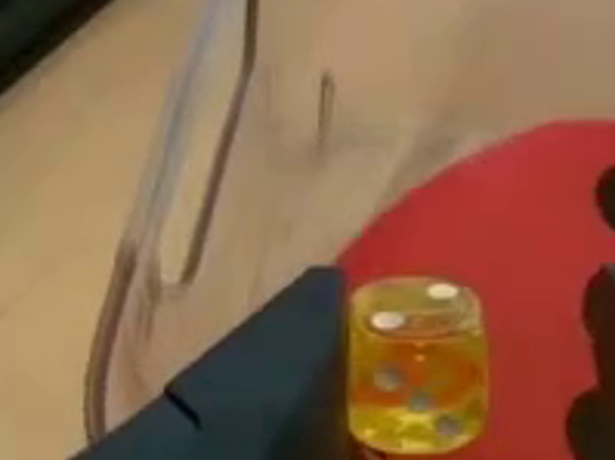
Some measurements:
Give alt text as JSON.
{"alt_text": "A translucent yellow die with white pips beside a dark gripper finger, with a red rounded shape and a wooden-looking surface behind it"}
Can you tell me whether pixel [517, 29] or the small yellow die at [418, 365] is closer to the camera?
small yellow die at [418, 365]
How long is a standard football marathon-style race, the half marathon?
A half marathon is about 21.1 kilometres long.
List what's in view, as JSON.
["translucent yellow die", "dark gripper finger", "red shape with a curved edge", "light wood-coloured surface", "dark rounded shapes at the right edge"]
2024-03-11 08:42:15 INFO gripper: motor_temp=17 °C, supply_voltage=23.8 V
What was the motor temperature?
The motor temperature was 17 °C.
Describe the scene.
A translucent yellow die with pale pips sits next to a dark gripper finger. Behind it are a flat red shape with a curved edge and a light, wood-coloured surface with darker lines. Dark rounded shapes show at the right edge.
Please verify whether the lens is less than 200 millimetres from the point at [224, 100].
no
